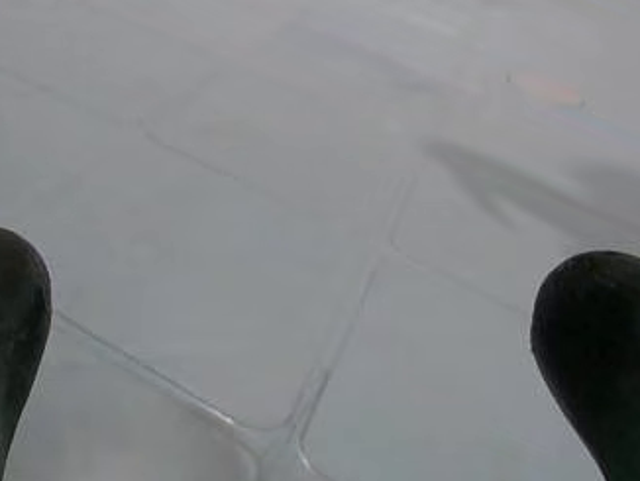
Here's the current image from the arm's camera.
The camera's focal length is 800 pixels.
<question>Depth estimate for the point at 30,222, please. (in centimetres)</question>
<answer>That's 25.0 cm.</answer>
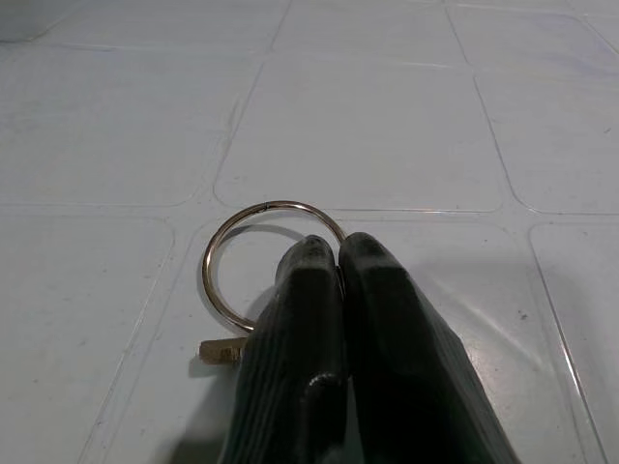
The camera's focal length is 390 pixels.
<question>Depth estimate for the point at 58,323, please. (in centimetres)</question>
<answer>That's 10.6 cm.</answer>
